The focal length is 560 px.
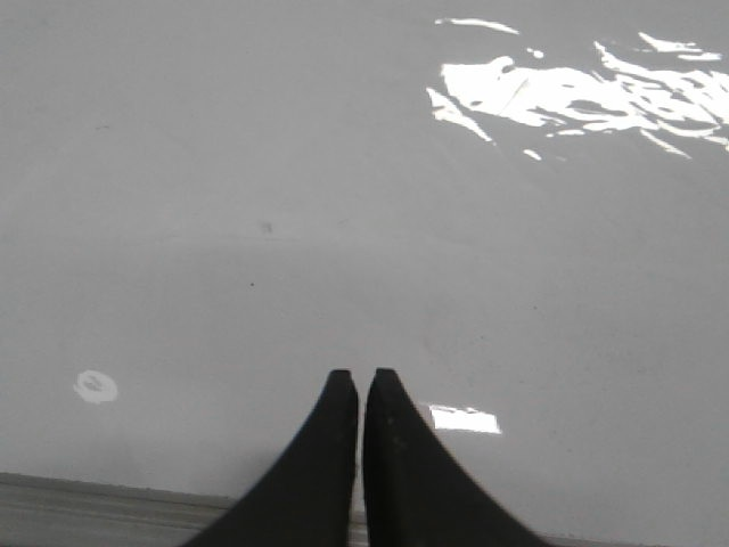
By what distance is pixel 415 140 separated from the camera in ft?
0.594

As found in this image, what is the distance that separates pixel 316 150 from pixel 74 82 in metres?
0.085

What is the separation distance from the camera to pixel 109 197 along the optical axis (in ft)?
0.588

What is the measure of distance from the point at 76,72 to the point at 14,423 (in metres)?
0.112

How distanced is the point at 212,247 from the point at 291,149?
40 mm

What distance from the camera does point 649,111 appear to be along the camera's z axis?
0.593ft

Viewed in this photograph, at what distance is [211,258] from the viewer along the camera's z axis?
17.4 centimetres

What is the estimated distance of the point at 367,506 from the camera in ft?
0.343

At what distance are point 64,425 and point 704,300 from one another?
19.0cm

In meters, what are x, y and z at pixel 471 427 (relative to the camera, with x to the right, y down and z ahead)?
(0.030, 0.051, 0.161)

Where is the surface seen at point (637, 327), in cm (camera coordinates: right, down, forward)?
(8.0, 2.3, 16.7)

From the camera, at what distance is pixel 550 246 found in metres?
0.173

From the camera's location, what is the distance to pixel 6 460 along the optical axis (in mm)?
161

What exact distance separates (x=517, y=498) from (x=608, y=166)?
103 mm

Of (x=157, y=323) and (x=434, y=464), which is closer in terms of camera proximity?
(x=434, y=464)

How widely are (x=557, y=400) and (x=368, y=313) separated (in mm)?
60

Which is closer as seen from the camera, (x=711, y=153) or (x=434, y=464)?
(x=434, y=464)

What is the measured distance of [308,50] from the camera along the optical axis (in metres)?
0.188

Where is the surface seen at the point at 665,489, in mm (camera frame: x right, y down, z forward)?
(83, 66, 156)

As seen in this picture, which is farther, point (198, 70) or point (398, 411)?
point (198, 70)

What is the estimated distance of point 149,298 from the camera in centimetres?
17.2
